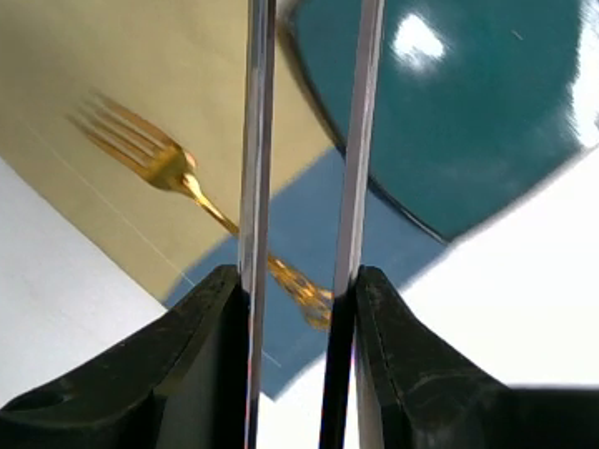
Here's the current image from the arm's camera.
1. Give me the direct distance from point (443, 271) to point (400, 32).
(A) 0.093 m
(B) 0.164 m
(B) 0.164 m
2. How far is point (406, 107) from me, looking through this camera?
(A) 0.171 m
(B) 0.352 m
(B) 0.352 m
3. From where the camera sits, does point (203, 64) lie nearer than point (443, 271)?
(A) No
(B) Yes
(B) Yes
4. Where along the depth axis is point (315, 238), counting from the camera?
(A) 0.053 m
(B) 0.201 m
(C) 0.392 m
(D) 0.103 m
(C) 0.392 m
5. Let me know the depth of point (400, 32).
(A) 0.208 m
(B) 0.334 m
(B) 0.334 m
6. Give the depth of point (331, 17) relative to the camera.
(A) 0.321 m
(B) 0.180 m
(A) 0.321 m
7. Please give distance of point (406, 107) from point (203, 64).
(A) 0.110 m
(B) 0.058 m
(A) 0.110 m
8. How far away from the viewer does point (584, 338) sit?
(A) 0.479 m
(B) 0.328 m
(A) 0.479 m
